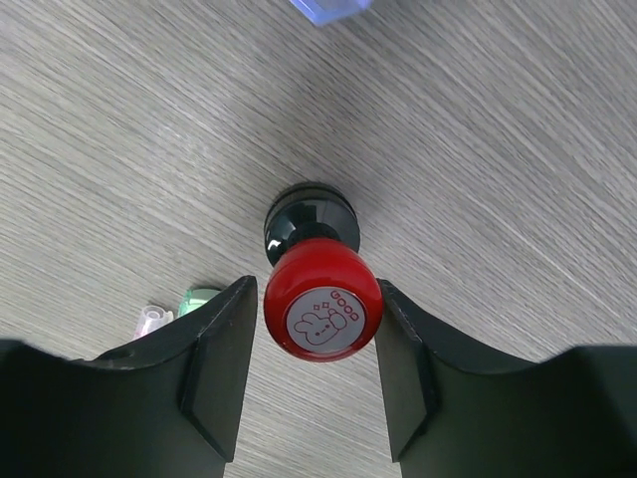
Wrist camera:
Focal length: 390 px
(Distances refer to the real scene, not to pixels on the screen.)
How far do you reckon point (90, 230) is from point (327, 420)? Answer in a sentence. My estimate is 16.6cm.
What is the distance between the camera and point (30, 214)? Answer in a sentence. I'd say 16.7cm.
I want the one farther from the camera, point (129, 326) or point (443, 82). Answer in a sentence. The more distant is point (129, 326).
How far into the scene is point (90, 230), counting from the camera? Answer in a sentence. Point (90, 230) sits about 17.2cm away.
Between point (404, 290) and point (330, 417), which is nearer the lens? Answer in a sentence. The nearer one is point (404, 290).
If I'm looking through this camera, how far away is point (327, 420)? Answer in a sentence. Point (327, 420) sits about 23.1cm away.
